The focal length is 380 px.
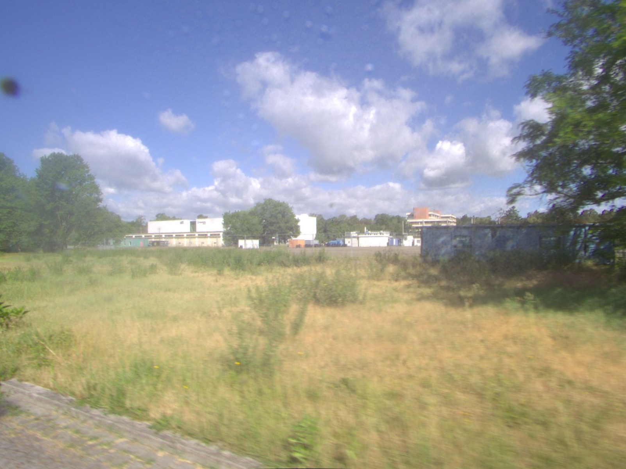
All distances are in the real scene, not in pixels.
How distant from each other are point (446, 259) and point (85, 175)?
4211cm

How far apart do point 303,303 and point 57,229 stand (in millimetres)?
45598

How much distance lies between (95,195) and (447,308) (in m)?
45.6

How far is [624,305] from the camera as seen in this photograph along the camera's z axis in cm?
685

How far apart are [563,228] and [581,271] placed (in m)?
1.30

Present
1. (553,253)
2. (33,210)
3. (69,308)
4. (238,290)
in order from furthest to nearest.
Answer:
1. (33,210)
2. (553,253)
3. (238,290)
4. (69,308)

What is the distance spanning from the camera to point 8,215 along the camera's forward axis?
46.3m

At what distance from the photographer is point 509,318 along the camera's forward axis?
21.6 ft

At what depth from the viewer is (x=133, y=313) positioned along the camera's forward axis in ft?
24.3

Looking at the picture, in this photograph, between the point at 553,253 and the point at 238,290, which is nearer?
the point at 238,290

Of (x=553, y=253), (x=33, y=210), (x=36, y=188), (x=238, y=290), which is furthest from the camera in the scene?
(x=33, y=210)

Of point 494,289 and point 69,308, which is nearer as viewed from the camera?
point 69,308

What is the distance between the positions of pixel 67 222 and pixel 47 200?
352cm

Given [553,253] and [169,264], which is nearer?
[553,253]

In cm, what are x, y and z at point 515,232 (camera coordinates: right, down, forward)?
(778, -7, 1508)

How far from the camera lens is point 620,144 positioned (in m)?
6.94

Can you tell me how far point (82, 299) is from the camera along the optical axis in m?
9.09

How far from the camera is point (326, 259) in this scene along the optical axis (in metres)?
17.4

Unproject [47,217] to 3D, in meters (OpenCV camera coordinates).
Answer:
(-30.88, -1.88, 43.73)

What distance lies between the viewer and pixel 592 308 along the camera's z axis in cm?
690

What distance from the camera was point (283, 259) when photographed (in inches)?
695

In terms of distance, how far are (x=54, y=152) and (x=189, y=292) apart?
42353mm

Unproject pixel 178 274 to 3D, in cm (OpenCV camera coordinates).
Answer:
(-588, 168, 1656)
